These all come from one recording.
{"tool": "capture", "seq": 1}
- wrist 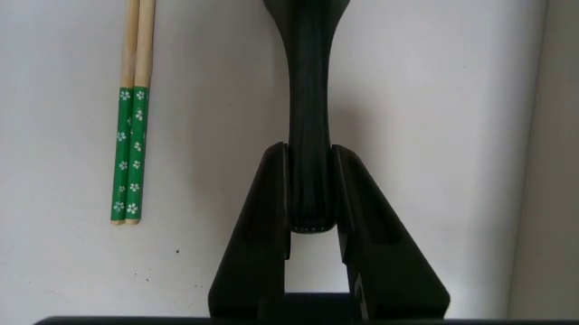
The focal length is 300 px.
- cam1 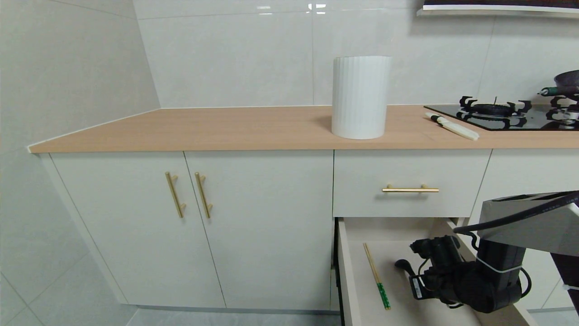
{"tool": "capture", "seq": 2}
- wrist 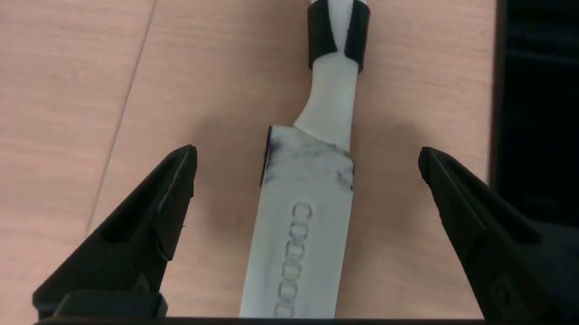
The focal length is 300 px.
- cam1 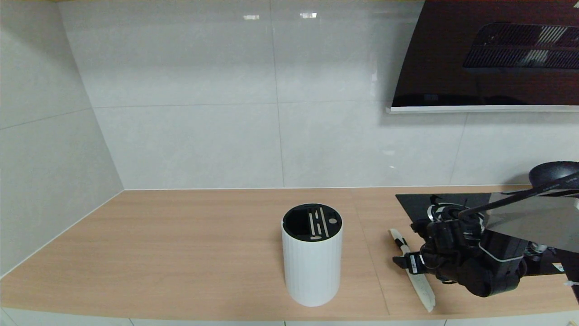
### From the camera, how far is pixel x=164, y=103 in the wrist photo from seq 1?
Around 173 mm

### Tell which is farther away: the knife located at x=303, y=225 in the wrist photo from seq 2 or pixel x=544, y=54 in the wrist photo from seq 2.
Pixel x=544, y=54 in the wrist photo from seq 2

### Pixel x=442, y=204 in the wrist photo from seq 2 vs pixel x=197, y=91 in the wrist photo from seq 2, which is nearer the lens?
Pixel x=442, y=204 in the wrist photo from seq 2

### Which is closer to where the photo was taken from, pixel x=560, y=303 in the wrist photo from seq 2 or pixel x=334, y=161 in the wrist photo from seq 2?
Pixel x=560, y=303 in the wrist photo from seq 2

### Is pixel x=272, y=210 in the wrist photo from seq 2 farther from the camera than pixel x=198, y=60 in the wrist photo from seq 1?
No

